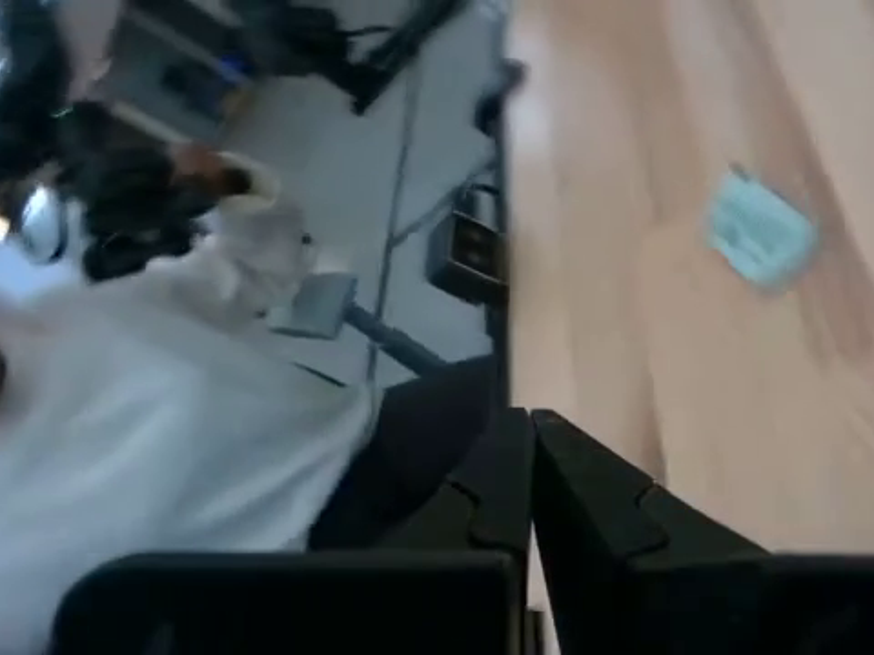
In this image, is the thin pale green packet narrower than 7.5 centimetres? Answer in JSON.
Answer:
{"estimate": true}
